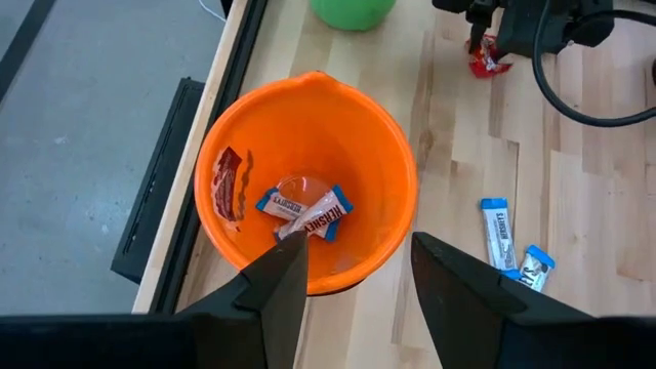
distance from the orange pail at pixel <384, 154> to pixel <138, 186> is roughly 1.150 metres
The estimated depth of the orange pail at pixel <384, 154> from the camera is 0.284 metres.
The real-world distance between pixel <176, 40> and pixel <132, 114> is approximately 0.348 metres.
